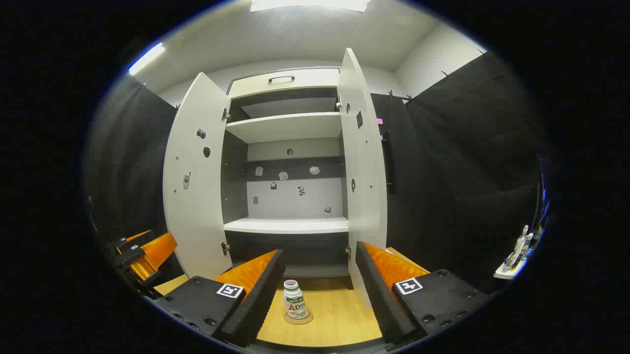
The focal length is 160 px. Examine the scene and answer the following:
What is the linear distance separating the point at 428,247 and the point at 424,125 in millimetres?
1088

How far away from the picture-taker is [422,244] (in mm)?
940

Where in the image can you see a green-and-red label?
(295, 300)

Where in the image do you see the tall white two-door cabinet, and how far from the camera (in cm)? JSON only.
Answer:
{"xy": [288, 128], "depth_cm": 65.1}

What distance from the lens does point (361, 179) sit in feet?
1.185

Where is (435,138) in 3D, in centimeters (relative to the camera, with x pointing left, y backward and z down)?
(-88.4, -87.2, -34.9)

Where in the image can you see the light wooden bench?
[334, 314]

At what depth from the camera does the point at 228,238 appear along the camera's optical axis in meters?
0.531

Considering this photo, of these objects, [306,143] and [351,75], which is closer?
[351,75]

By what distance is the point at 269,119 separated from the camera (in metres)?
0.548

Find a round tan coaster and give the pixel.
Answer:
(298, 321)

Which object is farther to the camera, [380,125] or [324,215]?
[380,125]

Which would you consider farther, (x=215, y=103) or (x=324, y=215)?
(x=324, y=215)

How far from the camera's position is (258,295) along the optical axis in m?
0.066

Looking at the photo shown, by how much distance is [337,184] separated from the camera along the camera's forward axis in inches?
32.60

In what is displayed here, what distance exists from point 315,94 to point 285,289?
2.717 ft

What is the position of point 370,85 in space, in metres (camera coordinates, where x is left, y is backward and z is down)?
(-0.710, -1.600, -1.404)

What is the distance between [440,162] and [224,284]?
125.2 centimetres

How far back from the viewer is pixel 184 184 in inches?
12.70

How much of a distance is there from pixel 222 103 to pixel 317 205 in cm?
71.9

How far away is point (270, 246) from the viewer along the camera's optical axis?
0.758 metres
